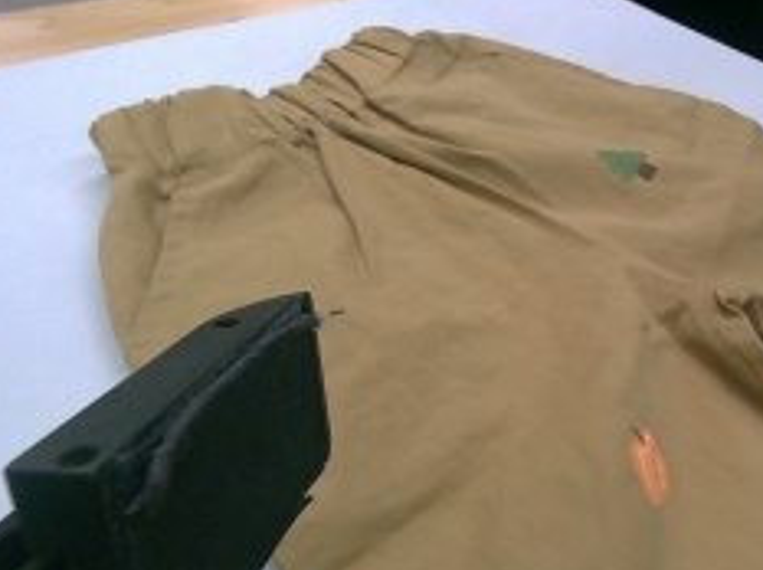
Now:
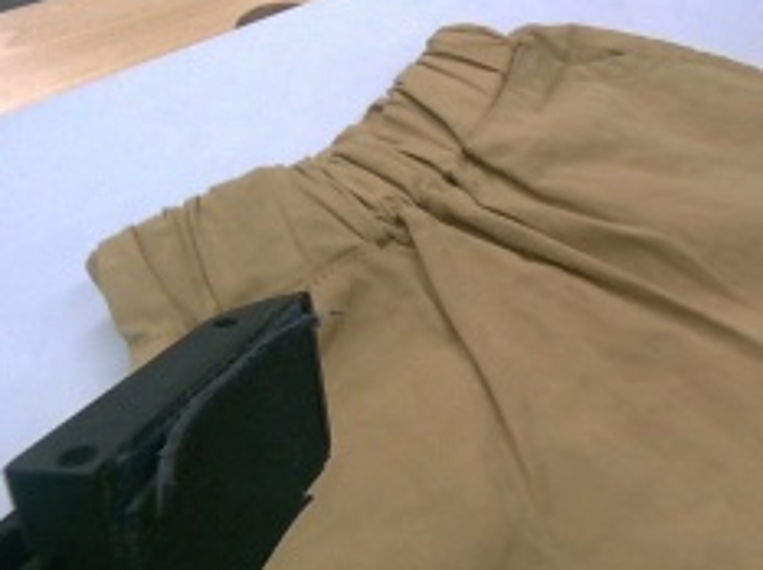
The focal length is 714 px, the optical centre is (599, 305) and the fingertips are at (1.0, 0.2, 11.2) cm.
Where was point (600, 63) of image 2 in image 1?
[482, 61]
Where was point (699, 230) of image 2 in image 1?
[523, 155]
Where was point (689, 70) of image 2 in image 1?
[548, 69]
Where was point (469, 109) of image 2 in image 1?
[375, 77]
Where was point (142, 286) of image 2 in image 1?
[125, 141]
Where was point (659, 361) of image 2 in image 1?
[478, 226]
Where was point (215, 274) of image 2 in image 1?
[176, 141]
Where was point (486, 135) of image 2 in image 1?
[383, 91]
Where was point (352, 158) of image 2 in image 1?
[282, 95]
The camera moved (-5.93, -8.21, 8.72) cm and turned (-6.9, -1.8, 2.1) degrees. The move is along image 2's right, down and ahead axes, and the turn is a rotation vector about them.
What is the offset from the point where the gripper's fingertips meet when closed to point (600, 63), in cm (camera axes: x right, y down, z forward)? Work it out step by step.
Match in image 1: (482, 61)
Lens distortion: small
Corrected for the turn = (482, 61) rotated by (6.9, 1.8, -2.1) degrees = (489, -34)
Shift in x = 489 − 600 = -111 px
Pixels from centre = 489 − 599 = -110 px
Depth = (focal length × move right − pixels from centre × move ahead) ÷ shift = (714 × (-5.93) − (-110) × 8.72) ÷ (-111) = (-4234.02 − (-959.2)) ÷ (-111) = -3274.82 ÷ (-111) = 29.5 cm
Right of the camera = (x − centre x) × depth ÷ focal length = (600 − 599) × 29.5 ÷ 714 = 0.0 cm
Down from the camera = (y − centre y) × depth ÷ focal length = (63 − 305) × 29.5 ÷ 714 = -10.0 cm
Offset = (right, down, depth) − fingertips = (0.0, -10.0, 29.5) − (1.0, 0.2, 11.2) = (-1.0, -10.2, 18.3) cm
Between the fingers? no
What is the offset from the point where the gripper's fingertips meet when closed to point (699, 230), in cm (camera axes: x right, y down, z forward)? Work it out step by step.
Match in image 1: (523, 155)
Lens distortion: small
Corrected for the turn = (523, 155) rotated by (6.9, 1.8, -2.1) degrees = (536, 66)
Shift in y = 66 − 230 = -164 px
Pixels from centre = 66 − 305 = -239 px
Depth = (focal length × move down − pixels from centre × move ahead) ÷ shift = (714 × (-8.21) − (-239) × 8.72) ÷ (-164) = (-5861.94 − (-2084.08)) ÷ (-164) = -3777.86 ÷ (-164) = 23.0 cm
Right of the camera = (x − centre x) × depth ÷ focal length = (699 − 599) × 23.0 ÷ 714 = 3.2 cm
Down from the camera = (y − centre y) × depth ÷ focal length = (230 − 305) × 23.0 ÷ 714 = -2.4 cm
Offset = (right, down, depth) − fingertips = (3.2, -2.4, 23.0) − (1.0, 0.2, 11.2) = (2.2, -2.6, 11.8) cm
Between the fingers? no
